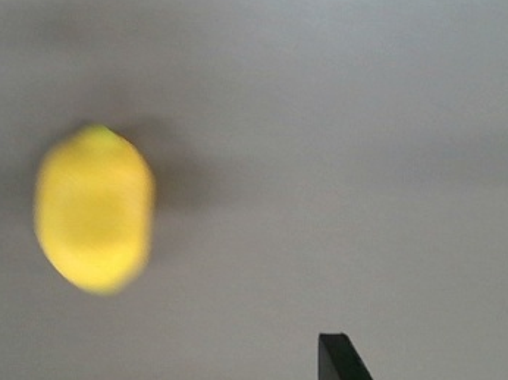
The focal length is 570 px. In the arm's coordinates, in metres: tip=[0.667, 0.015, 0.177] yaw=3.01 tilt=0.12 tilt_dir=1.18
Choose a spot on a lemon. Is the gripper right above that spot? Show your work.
Lemon: pixel (94, 187)
Where the gripper would land: (176, 172)
Error right in the picture ≈ -0.037 m
Error up in the picture ≈ 0.008 m (as if seen from straight overhead; perspective puts the point's pixel below the landing spot)
Picture right, in the arm's axes = (cos(yaw), sin(yaw)) = (cos(3.01), sin(3.01)) = (-0.991, 0.131)
Picture up, in the arm's axes = (-sin(yaw), cos(yaw)) = (-0.131, -0.991)
Move = error right × picture right + error up × picture up = -0.037 × (-0.991, 0.131) + 0.008 × (-0.131, -0.991) = (0.036, -0.013) m
Target = tip + move = (0.667, 0.015) + (0.036, -0.013) = (0.703, 0.002) m
Distance to move = √(0.036² + (-0.013)²) = 0.038 m
Lined up (within 0.02 m)? 0.038 ≥ 0.02, so no
